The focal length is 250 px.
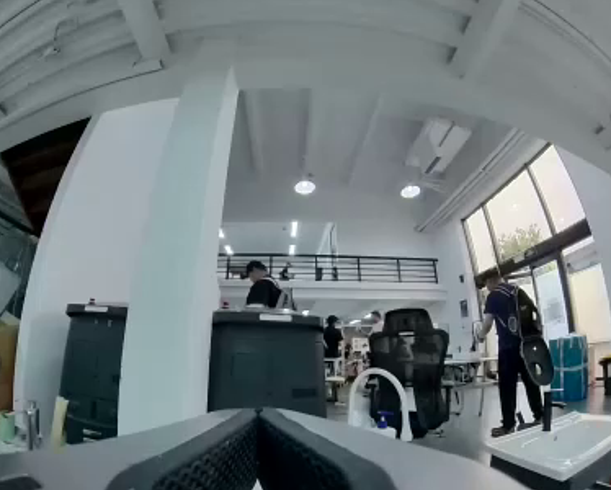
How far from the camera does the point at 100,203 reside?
4.054ft

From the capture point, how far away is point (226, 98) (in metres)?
1.110

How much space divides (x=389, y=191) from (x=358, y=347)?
4118 millimetres

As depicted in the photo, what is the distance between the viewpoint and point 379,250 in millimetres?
6797

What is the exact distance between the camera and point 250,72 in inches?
51.46

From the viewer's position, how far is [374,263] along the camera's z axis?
677.0 cm

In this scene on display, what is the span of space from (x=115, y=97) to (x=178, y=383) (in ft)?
5.892

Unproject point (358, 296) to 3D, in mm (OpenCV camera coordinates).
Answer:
(1396, 1300, 6345)

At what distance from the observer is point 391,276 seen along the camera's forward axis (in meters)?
6.697

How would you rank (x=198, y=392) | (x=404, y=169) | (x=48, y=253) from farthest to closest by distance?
1. (x=404, y=169)
2. (x=48, y=253)
3. (x=198, y=392)

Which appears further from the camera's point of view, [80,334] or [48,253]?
[48,253]

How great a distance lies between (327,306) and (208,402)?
5.904 metres

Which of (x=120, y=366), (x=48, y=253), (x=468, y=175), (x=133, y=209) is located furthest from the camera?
(x=468, y=175)

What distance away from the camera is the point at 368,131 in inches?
210.79

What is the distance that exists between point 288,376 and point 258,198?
6.079m

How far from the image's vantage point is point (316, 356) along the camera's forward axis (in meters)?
0.986

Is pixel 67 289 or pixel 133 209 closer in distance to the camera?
pixel 67 289

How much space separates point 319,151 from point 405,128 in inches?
78.39

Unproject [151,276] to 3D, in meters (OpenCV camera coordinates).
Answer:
(-0.468, 0.085, 0.654)

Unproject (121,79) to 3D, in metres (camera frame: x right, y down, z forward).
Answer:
(-1.053, -1.088, 1.162)

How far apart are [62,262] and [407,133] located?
617.2cm

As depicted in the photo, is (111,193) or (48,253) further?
(111,193)

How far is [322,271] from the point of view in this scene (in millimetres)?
6723
